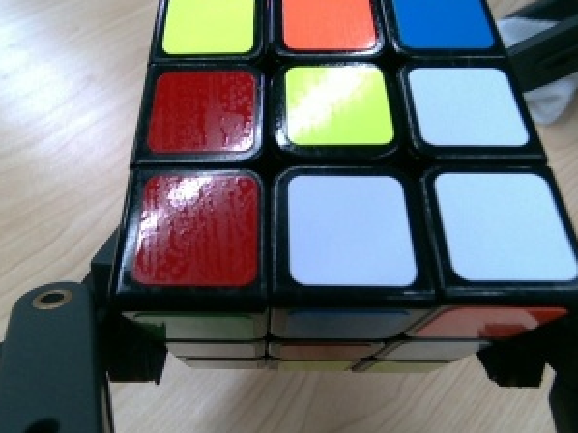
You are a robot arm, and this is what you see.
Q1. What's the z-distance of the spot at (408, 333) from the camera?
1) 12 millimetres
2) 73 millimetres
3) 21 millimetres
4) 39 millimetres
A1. 2)

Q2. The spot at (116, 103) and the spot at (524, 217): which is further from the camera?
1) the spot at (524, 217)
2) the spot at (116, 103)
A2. 2)

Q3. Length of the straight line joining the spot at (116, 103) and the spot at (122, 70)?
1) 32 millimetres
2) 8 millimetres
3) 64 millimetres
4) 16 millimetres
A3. 1)

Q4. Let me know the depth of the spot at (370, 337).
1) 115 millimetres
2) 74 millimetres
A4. 2)

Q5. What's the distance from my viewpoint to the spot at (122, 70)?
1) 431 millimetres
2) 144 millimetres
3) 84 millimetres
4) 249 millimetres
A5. 4)

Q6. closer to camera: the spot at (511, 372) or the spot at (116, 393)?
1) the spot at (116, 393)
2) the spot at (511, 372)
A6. 2)

